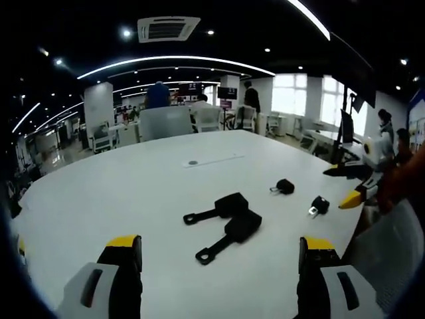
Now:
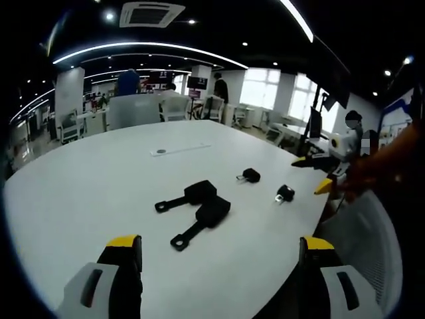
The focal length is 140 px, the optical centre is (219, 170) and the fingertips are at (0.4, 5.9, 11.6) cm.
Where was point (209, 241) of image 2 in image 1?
[237, 256]
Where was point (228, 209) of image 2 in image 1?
[259, 223]
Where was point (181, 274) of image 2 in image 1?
[203, 288]
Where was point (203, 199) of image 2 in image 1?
[234, 212]
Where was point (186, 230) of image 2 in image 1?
[214, 244]
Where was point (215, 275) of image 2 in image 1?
[238, 291]
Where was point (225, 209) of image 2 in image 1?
[256, 223]
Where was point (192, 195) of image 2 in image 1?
[223, 207]
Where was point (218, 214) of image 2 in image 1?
[248, 229]
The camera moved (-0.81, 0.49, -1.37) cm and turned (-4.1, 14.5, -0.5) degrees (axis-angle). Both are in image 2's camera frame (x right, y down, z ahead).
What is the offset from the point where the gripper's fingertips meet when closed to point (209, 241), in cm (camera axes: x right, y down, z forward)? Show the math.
Match in image 1: (237, 256)
Lens distortion: too large to triangulate
Depth by eye ≈ 24.8 cm
Right of the camera ≈ -1.9 cm
Down from the camera ≈ 13.7 cm
From the fingertips = (right, down, depth) - fingertips = (-1.9, 13.7, 24.8) - (0.4, 5.9, 11.6) = (-2.3, 7.8, 13.2) cm
Between the fingers? no
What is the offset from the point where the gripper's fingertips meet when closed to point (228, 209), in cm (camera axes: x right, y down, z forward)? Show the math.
Match in image 1: (259, 223)
Lens distortion: small
Corrected for the turn = (259, 223) rotated by (4.1, -14.5, 0.5) degrees = (222, 210)
Disparity in x = 222 - 228 = -6 px, too small to triangulate
Depth by eye ≈ 30.7 cm
Right of the camera = (x - centre x) × depth / focal length = (228 - 219) × 30.7 / 140 = 2.0 cm
Down from the camera = (y - centre y) × depth / focal length = (209 - 170) × 30.7 / 140 = 8.6 cm
From the fingertips = (right, down, depth) - fingertips = (2.0, 8.6, 30.7) - (0.4, 5.9, 11.6) = (1.6, 2.7, 19.1) cm
Between the fingers? no
